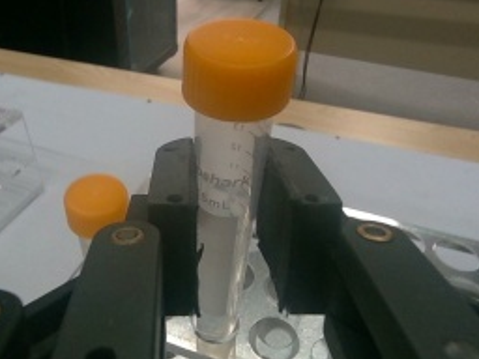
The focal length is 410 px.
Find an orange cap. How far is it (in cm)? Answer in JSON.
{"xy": [240, 51], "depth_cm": 6.4}
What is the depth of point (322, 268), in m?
0.081
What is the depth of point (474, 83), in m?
2.071
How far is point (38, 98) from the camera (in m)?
0.447
